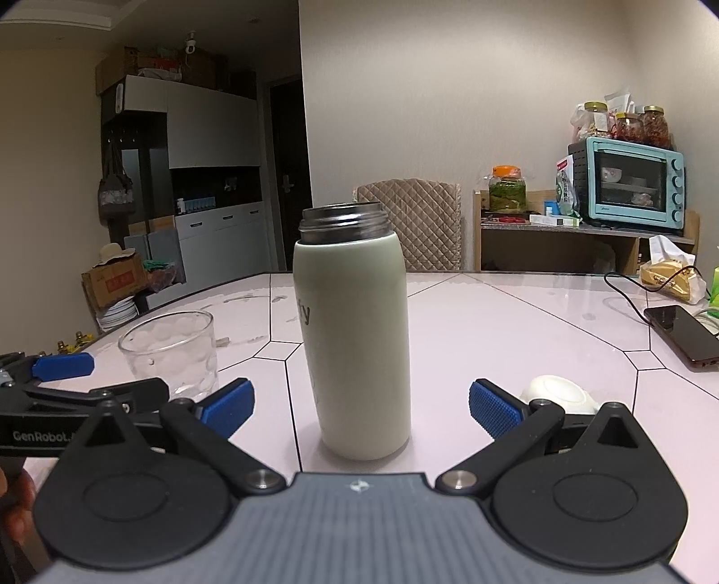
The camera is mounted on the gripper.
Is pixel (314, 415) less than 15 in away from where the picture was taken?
Yes.
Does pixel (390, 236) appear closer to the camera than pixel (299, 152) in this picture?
Yes.
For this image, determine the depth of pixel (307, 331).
It's 7.3 in away.
